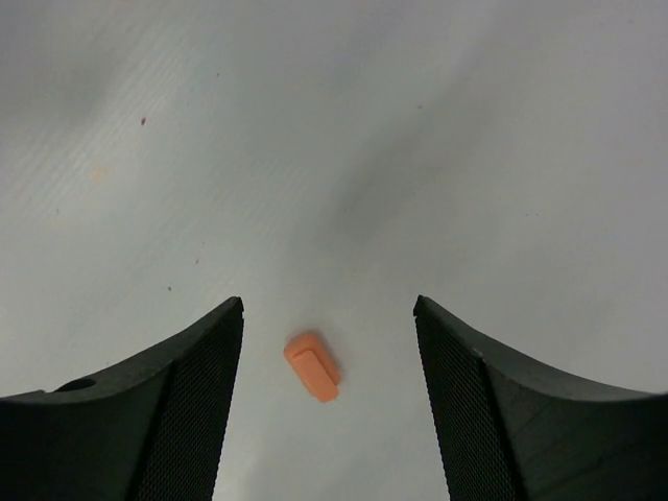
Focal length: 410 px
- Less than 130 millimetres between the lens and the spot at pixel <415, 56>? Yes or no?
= No.
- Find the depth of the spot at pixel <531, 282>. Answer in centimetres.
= 28.2
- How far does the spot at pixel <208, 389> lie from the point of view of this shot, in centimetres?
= 10.9
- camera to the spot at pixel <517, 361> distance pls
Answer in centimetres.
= 8.9
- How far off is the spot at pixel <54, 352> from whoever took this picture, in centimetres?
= 24.7
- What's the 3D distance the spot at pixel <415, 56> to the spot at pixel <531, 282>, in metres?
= 0.169
